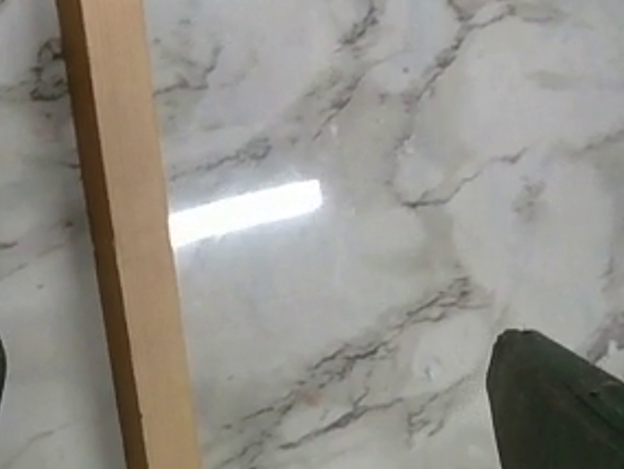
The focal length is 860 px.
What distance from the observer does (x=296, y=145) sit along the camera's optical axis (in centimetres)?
25.1

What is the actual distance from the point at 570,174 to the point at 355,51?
0.105 meters

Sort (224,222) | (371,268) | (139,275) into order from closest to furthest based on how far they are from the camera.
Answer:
(139,275) → (224,222) → (371,268)

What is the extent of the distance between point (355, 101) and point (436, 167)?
39mm

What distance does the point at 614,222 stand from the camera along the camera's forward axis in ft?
1.095

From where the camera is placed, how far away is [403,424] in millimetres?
297

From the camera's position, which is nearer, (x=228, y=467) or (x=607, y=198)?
(x=228, y=467)

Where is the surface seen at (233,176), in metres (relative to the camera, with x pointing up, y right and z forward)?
(0.016, -0.022, 0.242)

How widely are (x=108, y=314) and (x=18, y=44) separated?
7.2cm

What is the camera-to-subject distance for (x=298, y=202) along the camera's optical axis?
256 mm

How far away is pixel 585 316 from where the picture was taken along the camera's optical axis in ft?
1.103

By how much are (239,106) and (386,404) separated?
116 millimetres

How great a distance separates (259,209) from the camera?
249mm

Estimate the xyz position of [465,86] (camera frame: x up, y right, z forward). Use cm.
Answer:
(4.8, 4.9, 28.0)

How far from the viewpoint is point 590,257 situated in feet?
1.083

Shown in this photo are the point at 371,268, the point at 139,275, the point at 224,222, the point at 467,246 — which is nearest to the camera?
the point at 139,275

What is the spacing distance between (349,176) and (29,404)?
11.3cm

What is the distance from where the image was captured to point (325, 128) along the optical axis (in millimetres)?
255

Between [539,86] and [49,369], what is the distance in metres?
0.186

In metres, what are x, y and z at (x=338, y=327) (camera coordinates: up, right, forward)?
(-0.030, 0.008, 0.273)

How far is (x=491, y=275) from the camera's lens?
30.4 centimetres

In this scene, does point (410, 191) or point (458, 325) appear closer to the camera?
point (410, 191)

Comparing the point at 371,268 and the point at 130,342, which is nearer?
the point at 130,342
